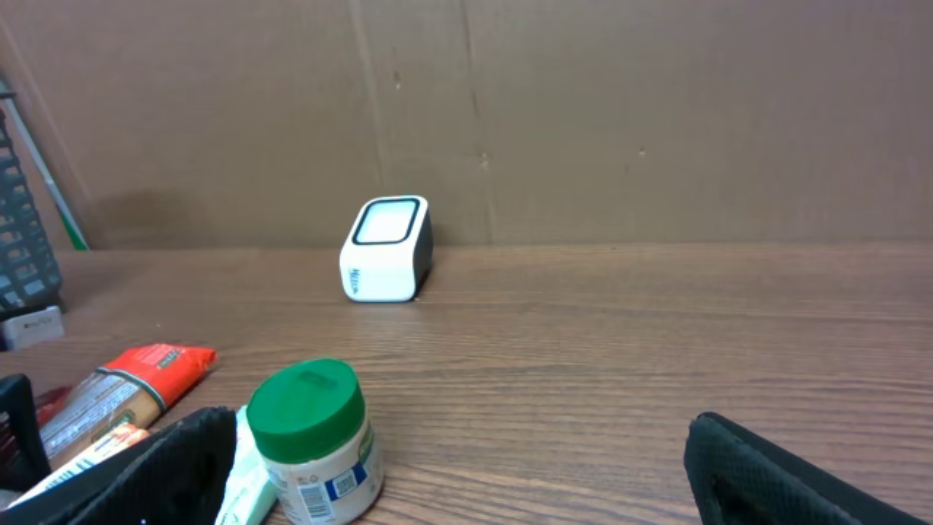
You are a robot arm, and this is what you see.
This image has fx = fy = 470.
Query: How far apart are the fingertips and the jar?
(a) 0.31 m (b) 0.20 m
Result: b
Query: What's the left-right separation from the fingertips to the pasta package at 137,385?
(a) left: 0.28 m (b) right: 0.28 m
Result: a
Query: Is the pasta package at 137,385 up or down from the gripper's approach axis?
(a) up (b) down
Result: b
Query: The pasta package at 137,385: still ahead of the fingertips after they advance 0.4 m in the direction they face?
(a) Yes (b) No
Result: b
